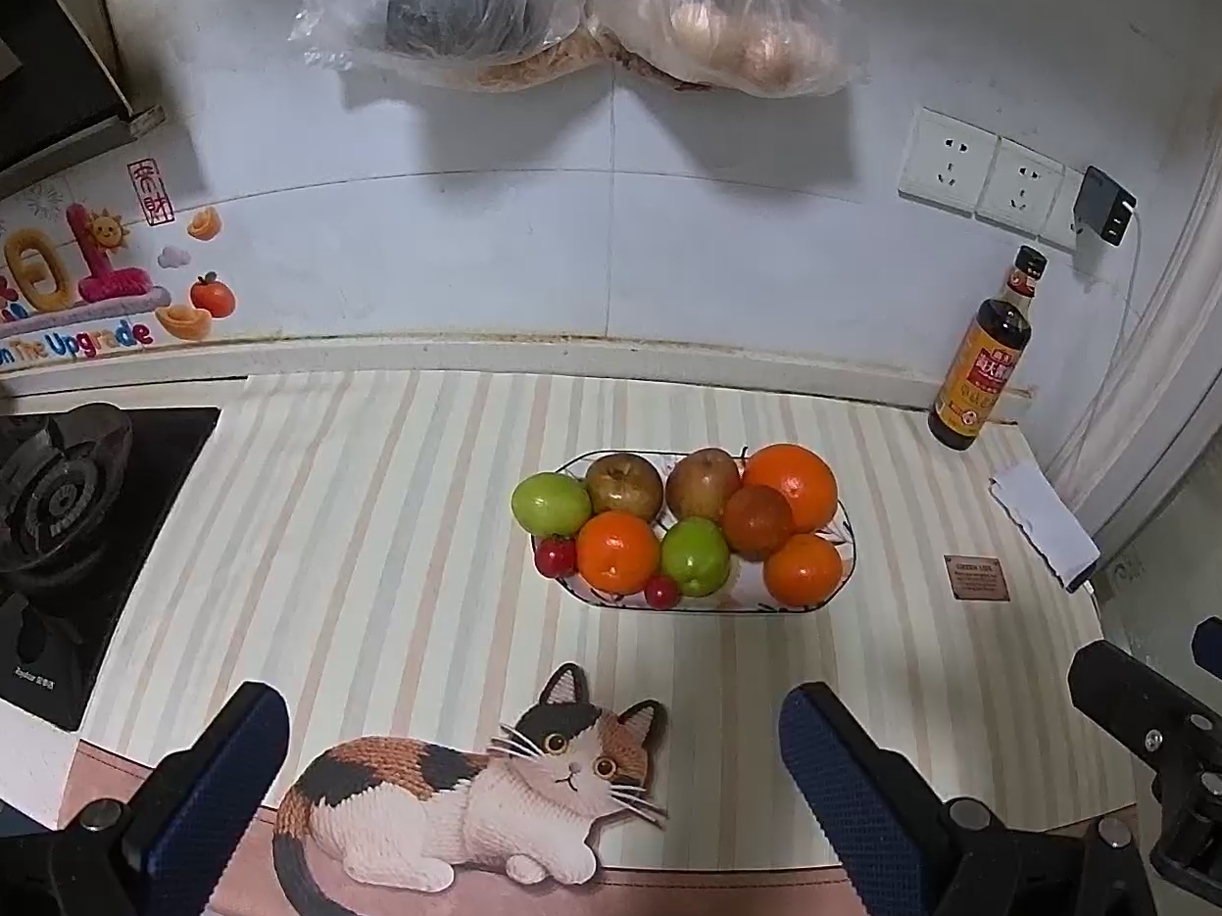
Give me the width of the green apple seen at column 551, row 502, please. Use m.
about 0.061 meters
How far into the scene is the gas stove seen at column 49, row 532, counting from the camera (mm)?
about 506 millimeters
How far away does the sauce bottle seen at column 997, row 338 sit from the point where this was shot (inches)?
about 17.5 inches
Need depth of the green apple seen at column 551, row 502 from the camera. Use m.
about 0.448 meters
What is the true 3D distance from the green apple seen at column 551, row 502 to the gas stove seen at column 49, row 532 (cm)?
about 54.9 centimeters
